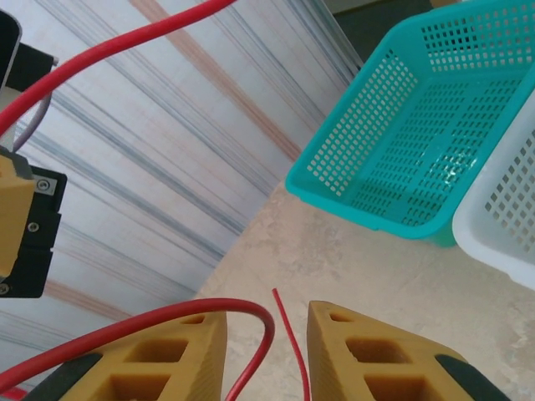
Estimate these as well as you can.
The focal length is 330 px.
Input: The white basket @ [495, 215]: left or right of the hand?
1: right
2: left
Output: 1: right
Input: Question for the scene: gripper goes 0.1m ahead in its facing direction — is the white basket still beyond it?
1: Yes
2: No
Output: 1: Yes
